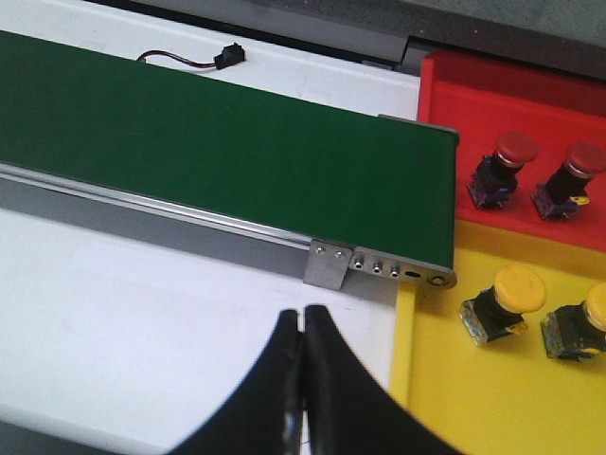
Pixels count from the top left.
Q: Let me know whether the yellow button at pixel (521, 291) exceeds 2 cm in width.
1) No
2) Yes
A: 2
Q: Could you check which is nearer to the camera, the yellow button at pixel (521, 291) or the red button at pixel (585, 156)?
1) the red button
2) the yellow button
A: 2
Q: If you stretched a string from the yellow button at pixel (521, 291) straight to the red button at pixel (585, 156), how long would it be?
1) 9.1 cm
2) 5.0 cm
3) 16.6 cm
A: 3
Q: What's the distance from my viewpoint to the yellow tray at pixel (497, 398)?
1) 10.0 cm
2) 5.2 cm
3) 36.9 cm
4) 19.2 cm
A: 3
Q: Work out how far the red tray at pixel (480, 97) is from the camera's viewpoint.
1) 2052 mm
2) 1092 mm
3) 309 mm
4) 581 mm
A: 4
